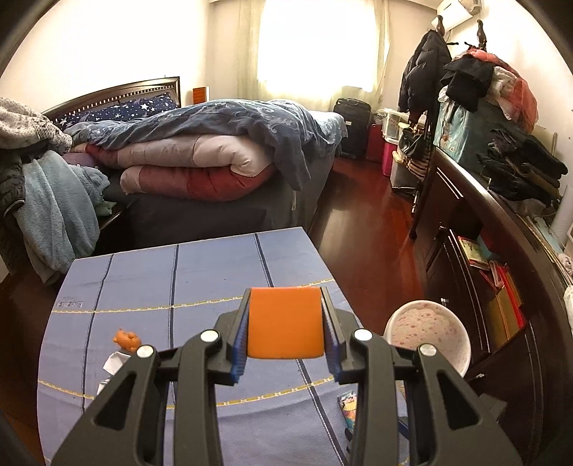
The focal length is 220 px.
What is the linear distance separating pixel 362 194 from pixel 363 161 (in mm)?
991

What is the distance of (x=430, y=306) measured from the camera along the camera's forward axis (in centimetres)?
41.8

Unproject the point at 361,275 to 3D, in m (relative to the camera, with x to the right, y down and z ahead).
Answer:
(0.386, 0.193, 1.078)

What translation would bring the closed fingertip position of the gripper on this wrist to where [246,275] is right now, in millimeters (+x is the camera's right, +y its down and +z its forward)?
(-69, 28, 237)

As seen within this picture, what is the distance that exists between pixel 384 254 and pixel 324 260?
381mm

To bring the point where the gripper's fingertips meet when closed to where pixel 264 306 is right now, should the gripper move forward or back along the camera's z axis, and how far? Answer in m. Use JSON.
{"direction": "back", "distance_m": 0.032}

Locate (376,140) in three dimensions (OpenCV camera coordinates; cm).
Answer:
(109.2, -118.8, 233.5)

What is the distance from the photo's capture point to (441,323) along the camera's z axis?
0.411 metres

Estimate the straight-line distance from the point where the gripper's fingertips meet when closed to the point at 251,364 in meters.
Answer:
0.175

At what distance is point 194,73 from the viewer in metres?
2.304

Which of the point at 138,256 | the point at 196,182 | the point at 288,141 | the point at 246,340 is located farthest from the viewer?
the point at 196,182

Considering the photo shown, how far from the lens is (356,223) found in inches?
56.81

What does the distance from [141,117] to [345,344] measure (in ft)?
7.341

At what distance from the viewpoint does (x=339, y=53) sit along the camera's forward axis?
2.019 meters

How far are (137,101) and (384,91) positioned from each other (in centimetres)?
284.1

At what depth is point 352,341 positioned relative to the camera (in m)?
0.072

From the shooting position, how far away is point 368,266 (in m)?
1.136

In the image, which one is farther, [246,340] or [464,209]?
[464,209]

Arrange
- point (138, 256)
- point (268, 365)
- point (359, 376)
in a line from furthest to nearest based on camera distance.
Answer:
point (138, 256)
point (268, 365)
point (359, 376)

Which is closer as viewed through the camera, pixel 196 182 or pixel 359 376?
pixel 359 376

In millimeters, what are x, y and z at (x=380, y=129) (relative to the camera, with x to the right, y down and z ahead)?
(1125, -1305, 2242)

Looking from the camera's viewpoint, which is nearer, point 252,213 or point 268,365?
point 268,365

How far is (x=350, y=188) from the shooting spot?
187.6 cm

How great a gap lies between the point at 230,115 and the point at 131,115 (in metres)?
1.735

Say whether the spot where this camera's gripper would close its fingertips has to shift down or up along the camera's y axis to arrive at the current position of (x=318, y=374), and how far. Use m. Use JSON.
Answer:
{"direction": "down", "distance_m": 0.137}

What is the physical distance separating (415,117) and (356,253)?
1.135 metres

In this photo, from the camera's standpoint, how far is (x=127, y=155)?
56.4 centimetres
